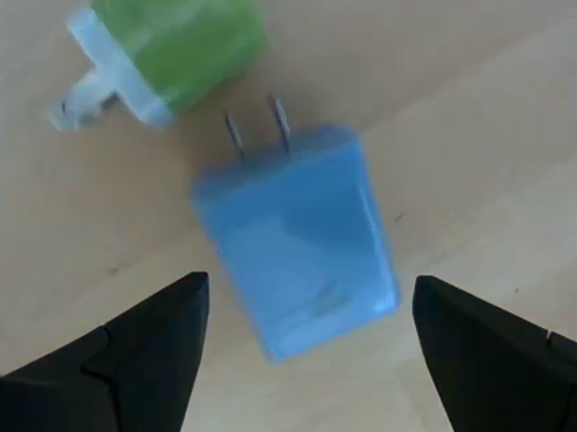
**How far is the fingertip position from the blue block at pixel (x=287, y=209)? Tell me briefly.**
roughly 2.1 centimeters

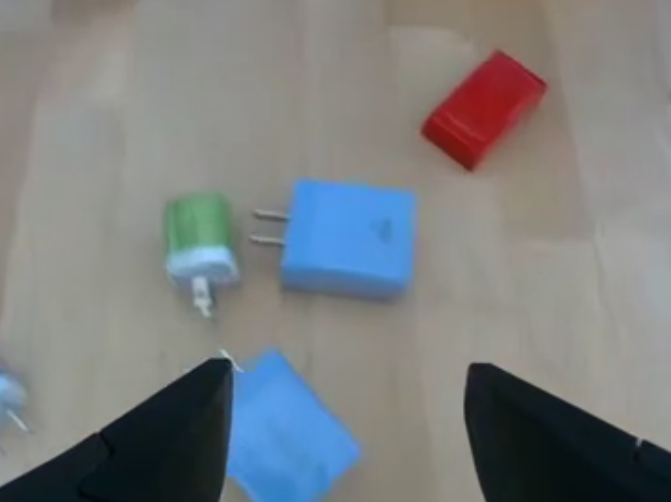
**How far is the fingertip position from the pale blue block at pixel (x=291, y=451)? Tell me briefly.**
roughly 12.5 centimeters

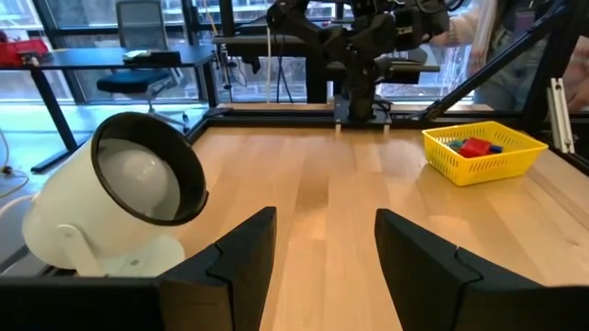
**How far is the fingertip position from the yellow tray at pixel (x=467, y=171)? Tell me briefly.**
roughly 41.4 centimeters

